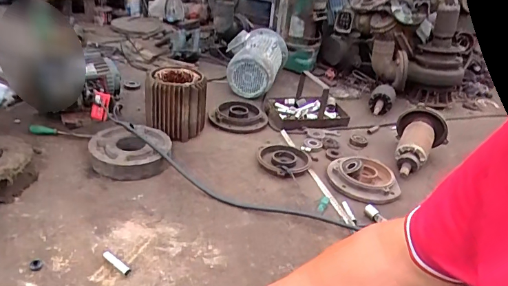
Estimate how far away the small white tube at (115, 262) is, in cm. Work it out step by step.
Edges: (103, 252), (129, 273)
Physical size ≈ 7.5 cm
Apparent size = √((129 - 103)² + (273 - 252)²) = 33 px
Focal length ≈ 400 px
Distance = focal length · physical size / apparent size = 400 · 7.5 / 33 = 90.9 cm
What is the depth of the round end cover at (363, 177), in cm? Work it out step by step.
Edges: (326, 170), (401, 190)
Physical size ≈ 24.6 cm
Apparent size = √((401 - 326)² + (190 - 170)²) = 78 px
Distance = focal length · physical size / apparent size = 400 · 24.6 / 78 = 126.2 cm
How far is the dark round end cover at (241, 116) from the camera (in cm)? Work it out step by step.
Edges: (208, 116), (267, 116)
Physical size ≈ 22.9 cm
Apparent size = 267 - 208 = 59 px
Distance = focal length · physical size / apparent size = 400 · 22.9 / 59 = 155.3 cm
